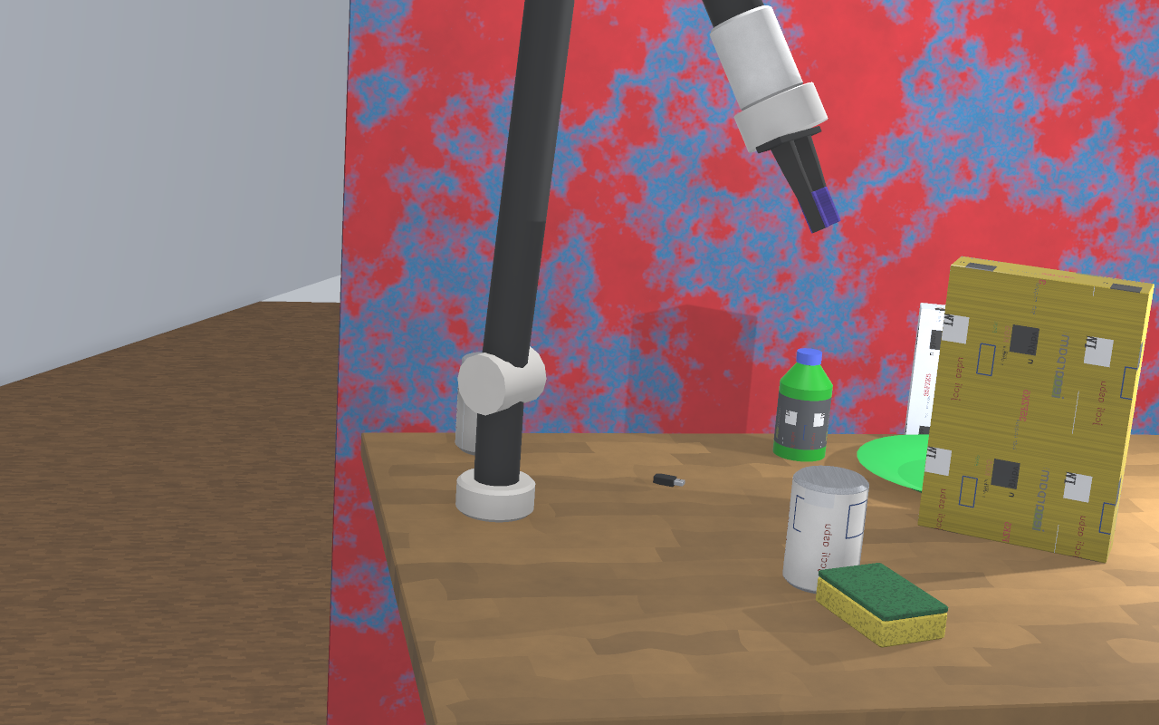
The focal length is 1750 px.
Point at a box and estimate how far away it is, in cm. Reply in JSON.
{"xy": [1034, 406], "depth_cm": 182.5}
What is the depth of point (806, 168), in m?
1.59
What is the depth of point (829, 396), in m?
2.08
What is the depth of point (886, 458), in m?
2.09
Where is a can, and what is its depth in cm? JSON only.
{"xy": [824, 523], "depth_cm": 167.6}
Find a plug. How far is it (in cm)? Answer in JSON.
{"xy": [667, 480], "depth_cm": 197.1}
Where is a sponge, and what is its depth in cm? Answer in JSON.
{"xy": [881, 604], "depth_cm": 160.2}
